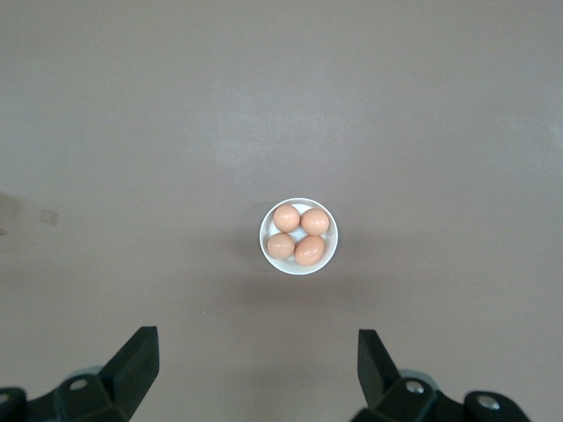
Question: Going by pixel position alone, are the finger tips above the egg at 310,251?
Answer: no

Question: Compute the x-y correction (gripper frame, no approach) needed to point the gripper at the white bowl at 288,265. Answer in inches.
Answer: right: 0.8, then down: 2.6

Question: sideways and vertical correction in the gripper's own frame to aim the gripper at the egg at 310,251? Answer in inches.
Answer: right: 2.1, then down: 1.6

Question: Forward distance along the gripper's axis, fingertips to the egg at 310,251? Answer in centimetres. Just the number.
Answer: 35.3

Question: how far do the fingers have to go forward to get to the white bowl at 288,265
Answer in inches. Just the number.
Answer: 14.4

